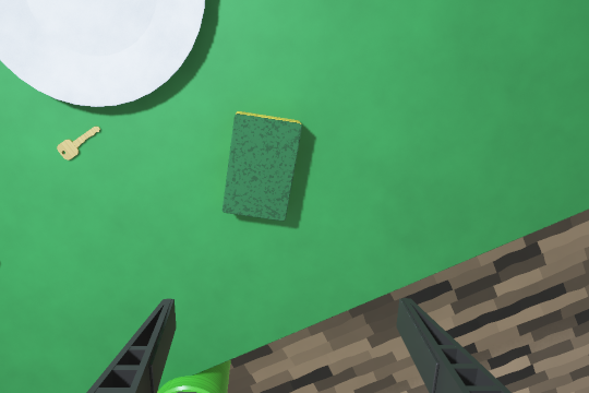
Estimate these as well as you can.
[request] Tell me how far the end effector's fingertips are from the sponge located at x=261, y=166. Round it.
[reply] around 12 in
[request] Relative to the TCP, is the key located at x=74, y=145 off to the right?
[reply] nope
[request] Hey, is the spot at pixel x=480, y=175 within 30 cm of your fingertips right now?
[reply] nope
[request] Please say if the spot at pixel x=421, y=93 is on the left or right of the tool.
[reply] right
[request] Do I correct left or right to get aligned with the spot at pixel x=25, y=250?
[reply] left
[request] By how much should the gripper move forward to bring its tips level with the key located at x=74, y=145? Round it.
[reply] around 13 in
